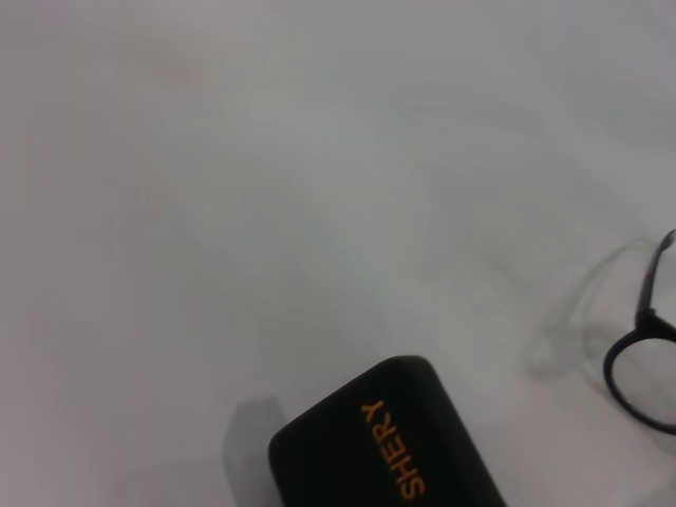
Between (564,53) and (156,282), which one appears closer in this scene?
(156,282)

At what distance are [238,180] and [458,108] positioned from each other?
0.595 ft

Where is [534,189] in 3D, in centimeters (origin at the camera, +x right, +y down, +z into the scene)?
(13.1, -4.3, 41.6)

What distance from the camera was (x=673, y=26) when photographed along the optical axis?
65.3 centimetres

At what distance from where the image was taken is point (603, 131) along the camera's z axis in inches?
19.11

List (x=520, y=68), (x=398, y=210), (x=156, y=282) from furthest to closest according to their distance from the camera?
(x=520, y=68), (x=398, y=210), (x=156, y=282)

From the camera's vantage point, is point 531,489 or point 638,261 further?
point 638,261

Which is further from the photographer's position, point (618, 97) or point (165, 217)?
point (618, 97)

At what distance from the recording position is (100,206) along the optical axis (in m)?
0.295

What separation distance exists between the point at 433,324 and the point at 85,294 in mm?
164

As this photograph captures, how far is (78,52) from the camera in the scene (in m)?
0.342

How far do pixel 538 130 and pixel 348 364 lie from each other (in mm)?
252

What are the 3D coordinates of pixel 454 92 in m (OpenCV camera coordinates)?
(0.085, -0.113, 0.443)

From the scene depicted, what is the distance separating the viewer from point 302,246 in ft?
1.050

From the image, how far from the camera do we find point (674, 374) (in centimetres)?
37.1

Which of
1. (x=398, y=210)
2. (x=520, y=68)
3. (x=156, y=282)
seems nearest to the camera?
(x=156, y=282)

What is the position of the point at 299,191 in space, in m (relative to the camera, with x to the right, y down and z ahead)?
(-0.017, -0.034, 0.339)

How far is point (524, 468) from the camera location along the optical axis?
30.1cm

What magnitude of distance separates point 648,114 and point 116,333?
0.456 metres

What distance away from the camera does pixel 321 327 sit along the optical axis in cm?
29.8

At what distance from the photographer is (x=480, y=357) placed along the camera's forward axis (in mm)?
324

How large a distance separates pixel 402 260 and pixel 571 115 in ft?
0.742

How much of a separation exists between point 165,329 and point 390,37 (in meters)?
0.281
